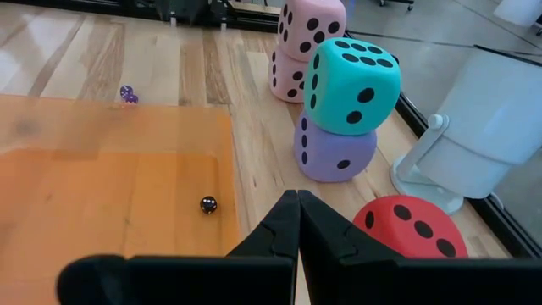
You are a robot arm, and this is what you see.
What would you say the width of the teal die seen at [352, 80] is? 10.1 cm
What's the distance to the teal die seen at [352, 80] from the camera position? 26.0 cm
